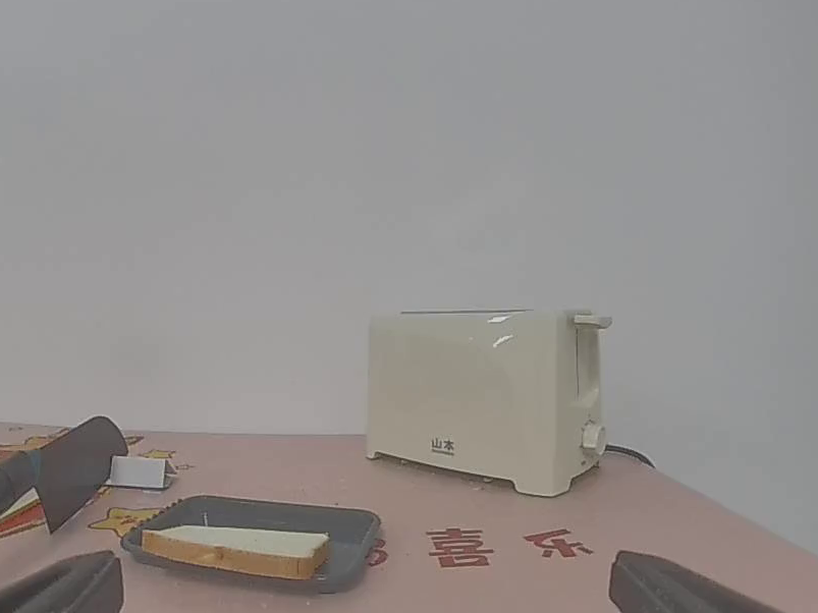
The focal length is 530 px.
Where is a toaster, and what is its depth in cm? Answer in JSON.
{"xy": [489, 393], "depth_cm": 46.0}
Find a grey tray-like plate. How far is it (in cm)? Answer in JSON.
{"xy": [353, 528], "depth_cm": 35.6}
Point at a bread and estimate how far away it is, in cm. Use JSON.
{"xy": [252, 550], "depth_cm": 27.2}
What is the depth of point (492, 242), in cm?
68.6
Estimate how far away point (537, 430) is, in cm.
43.2
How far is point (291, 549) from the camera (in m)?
0.28
